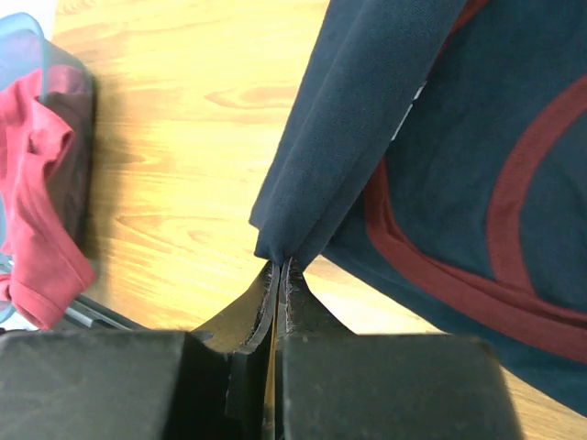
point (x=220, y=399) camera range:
0.048 metres
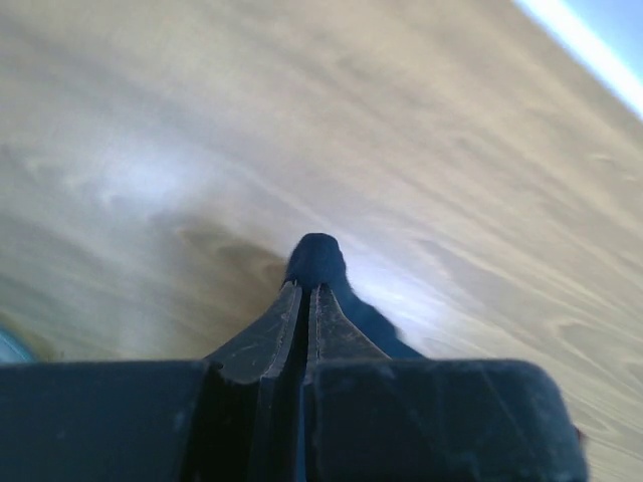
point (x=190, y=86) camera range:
0.267 metres
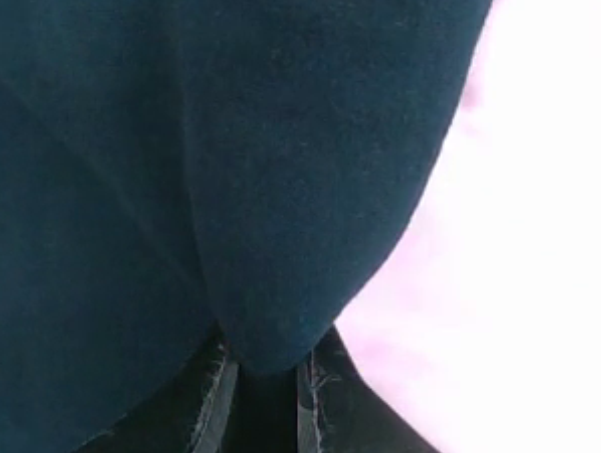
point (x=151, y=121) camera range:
0.148 metres
